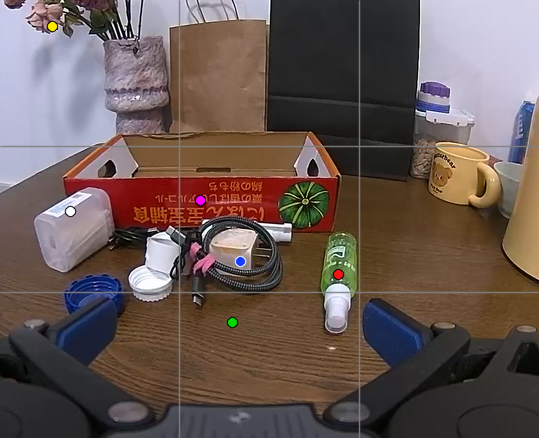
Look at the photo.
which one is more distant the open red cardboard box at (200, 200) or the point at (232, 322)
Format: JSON {"result": "open red cardboard box at (200, 200)"}
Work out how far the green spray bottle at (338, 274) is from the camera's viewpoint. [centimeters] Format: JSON {"result_cm": 32.6}
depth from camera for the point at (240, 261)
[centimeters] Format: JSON {"result_cm": 35.8}
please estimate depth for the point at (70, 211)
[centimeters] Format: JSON {"result_cm": 34.6}
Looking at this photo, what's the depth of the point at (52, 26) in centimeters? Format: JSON {"result_cm": 56.2}
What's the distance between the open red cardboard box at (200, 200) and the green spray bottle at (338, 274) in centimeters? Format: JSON {"result_cm": 18.6}
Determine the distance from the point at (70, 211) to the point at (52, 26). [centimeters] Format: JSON {"result_cm": 46.8}
